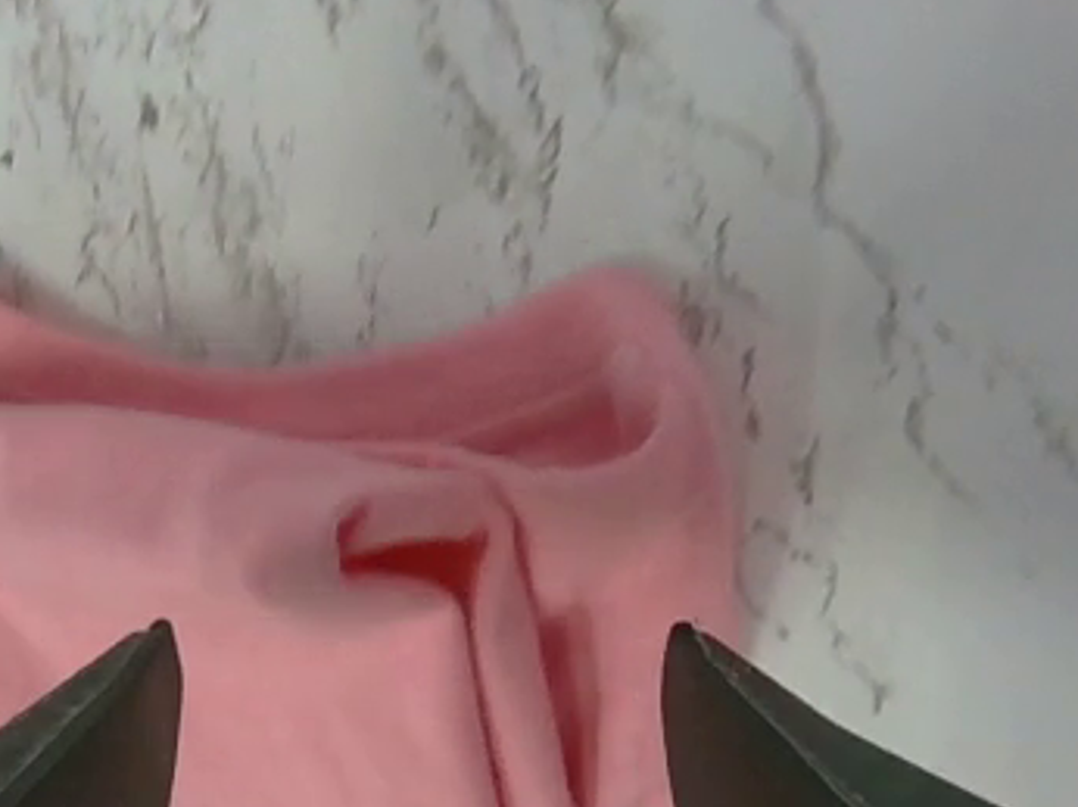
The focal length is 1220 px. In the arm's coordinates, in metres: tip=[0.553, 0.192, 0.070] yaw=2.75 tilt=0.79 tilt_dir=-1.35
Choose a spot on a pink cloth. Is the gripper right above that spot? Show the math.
Pink cloth: pixel (422, 562)
Spot straight below the gripper: (560, 571)
Error right in the image ≈ -0.022 m
Error up in the image ≈ 0.000 m
Image right, in the arm's axes = (cos(yaw), sin(yaw)) = (cos(2.75), sin(2.75)) = (-0.924, 0.382)
Image up, in the arm's axes = (-sin(yaw), cos(yaw)) = (-0.382, -0.924)
Move = error right × image right + error up × image up = -0.022 × (-0.924, 0.382) + 0.000 × (-0.382, -0.924) = (0.020, -0.008) m
New position = tip + move = (0.553, 0.192) + (0.020, -0.008) = (0.573, 0.184) m
Distance to move = √(0.020² + (-0.008)²) = 0.022 m
Lined up (within 0.02 m)? 0.022 ≥ 0.02, so no
